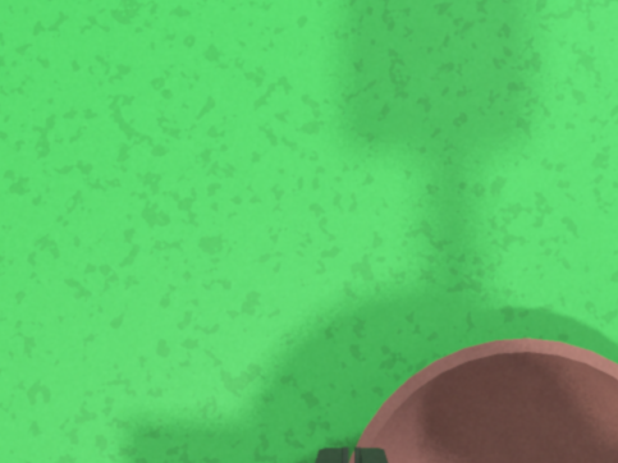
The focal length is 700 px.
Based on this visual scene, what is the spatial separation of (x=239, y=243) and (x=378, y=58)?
0.061 meters

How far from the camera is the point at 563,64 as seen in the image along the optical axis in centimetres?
18.1

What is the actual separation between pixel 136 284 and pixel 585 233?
0.118 metres

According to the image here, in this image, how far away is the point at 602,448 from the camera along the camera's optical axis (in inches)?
6.44

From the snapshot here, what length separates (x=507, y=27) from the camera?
18.4cm

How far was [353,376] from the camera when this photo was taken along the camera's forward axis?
0.177 m

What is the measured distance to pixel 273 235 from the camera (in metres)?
0.183

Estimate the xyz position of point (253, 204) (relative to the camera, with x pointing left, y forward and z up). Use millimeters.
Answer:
(14, 185, 7)

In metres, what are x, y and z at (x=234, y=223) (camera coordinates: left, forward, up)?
(0.019, 0.185, 0.002)

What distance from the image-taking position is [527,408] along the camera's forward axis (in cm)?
16.8

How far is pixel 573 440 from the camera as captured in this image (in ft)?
0.545

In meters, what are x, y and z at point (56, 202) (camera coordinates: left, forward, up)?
(0.066, 0.190, 0.007)

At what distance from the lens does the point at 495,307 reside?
176 millimetres

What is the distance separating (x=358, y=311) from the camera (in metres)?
0.179
